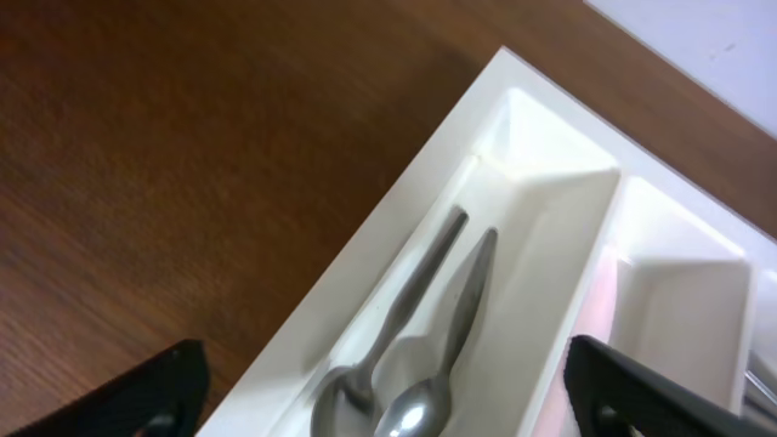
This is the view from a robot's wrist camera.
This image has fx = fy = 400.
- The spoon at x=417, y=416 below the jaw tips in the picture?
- Yes.
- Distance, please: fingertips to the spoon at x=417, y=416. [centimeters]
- 9.0 centimeters.
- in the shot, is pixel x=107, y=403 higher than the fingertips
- No.
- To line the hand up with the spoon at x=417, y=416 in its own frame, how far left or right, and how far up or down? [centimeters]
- Right: 1.2 centimeters, down: 7.8 centimeters.
